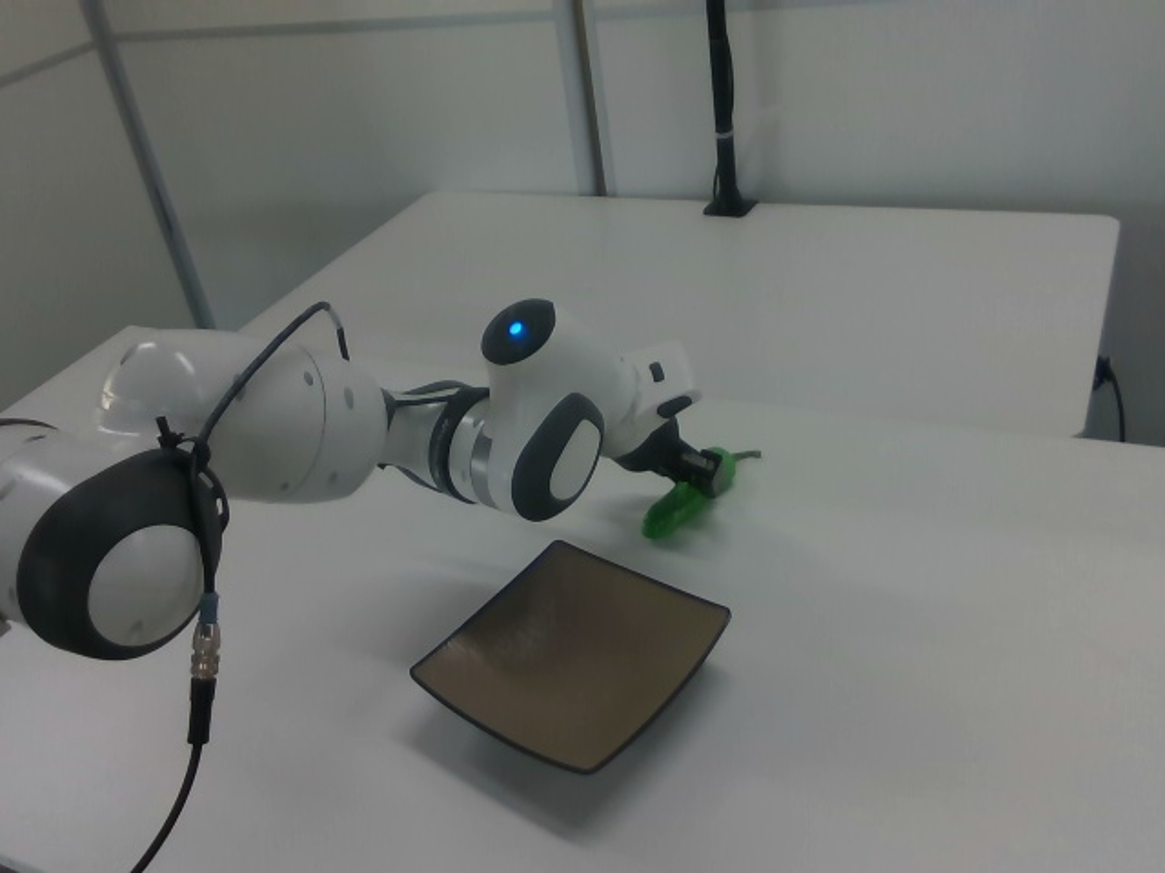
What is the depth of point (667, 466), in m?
1.089
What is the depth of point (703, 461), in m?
1.069
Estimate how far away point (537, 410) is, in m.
0.895
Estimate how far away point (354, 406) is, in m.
0.720
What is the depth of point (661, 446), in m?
1.043
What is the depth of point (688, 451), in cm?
107.4
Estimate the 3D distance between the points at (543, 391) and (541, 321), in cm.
5.7
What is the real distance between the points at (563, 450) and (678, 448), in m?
0.200
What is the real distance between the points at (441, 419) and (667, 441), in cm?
22.6
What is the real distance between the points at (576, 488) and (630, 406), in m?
0.100
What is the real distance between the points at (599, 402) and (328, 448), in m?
0.301
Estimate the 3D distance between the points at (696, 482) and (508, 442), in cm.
29.1
